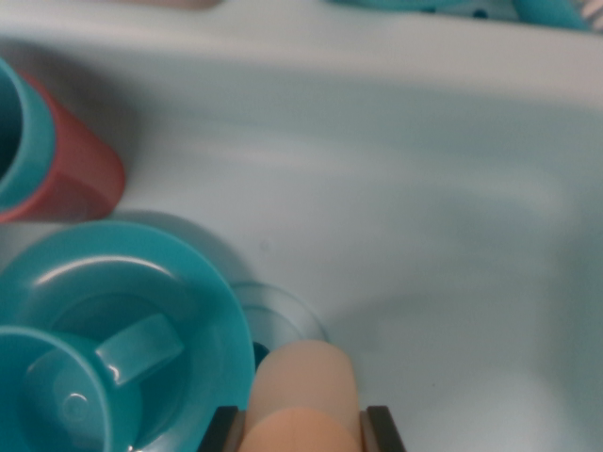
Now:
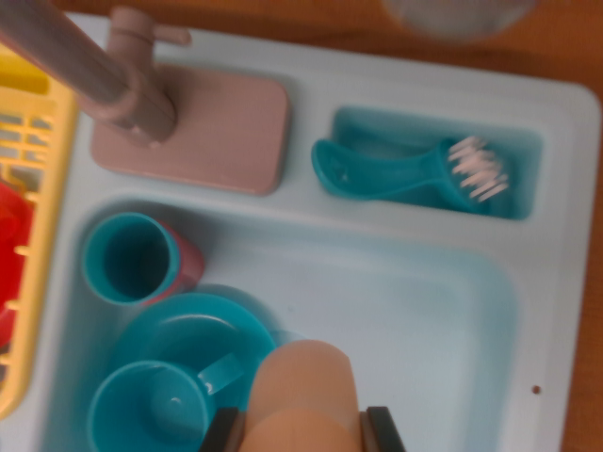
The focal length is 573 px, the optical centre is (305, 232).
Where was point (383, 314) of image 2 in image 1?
[416, 252]
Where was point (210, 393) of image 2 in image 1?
[119, 381]
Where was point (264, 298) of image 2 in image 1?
[223, 230]
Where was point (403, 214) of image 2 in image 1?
[469, 35]
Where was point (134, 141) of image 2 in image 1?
out of view
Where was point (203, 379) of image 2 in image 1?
[105, 357]
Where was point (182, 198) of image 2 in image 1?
[52, 20]
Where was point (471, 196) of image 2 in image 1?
[586, 12]
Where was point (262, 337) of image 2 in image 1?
[218, 291]
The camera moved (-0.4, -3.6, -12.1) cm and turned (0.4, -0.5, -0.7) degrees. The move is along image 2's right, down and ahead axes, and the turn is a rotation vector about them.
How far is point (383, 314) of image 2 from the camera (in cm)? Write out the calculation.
In image 1: (416, 252)
Lens distortion: small
With the camera's turn undone = (416, 252) rotated by (-0.4, 0.5, 0.7) degrees = (421, 257)
Disparity in y = 257 − 314 = -57 px
Pixels from centre = 257 − 232 = 25 px
Depth = (focal length × move down − pixels from centre × move ahead) ÷ disparity = (573 × (-3.6) − 25 × (-12.1)) ÷ (-57) = (-2062.8 − (-302.5)) ÷ (-57) = -1760.3 ÷ (-57) = 30.9 cm
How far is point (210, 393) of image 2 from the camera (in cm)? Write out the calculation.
In image 1: (119, 381)
Lens distortion: small
With the camera's turn undone = (119, 381) rotated by (-0.4, 0.5, 0.7) degrees = (122, 383)
Disparity in x = 122 − 210 = -88 px
Pixels from centre = 122 − 305 = -183 px
Depth = (focal length × move right − pixels from centre × move ahead) ÷ disparity = (573 × (-0.4) − (-183) × (-12.1)) ÷ (-88) = (-229.2 − 2214.3) ÷ (-88) = -2443.5 ÷ (-88) = 27.8 cm
